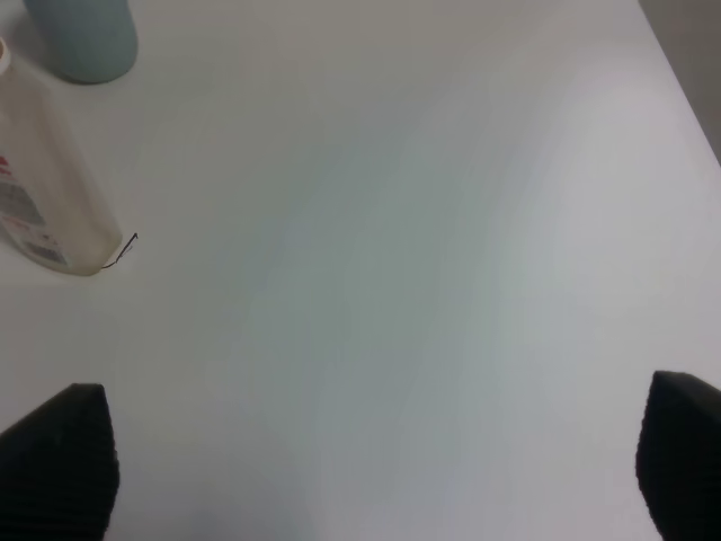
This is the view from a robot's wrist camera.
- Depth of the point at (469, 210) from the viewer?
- 47.3 cm
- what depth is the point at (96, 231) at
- 40.4 cm
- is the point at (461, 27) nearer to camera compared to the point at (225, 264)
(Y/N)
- N
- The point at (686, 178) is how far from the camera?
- 49.9 cm
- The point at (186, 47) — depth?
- 55.8 cm
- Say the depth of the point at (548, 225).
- 46.8 cm
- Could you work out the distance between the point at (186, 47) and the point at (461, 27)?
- 23.2 cm
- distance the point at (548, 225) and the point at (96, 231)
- 28.9 cm
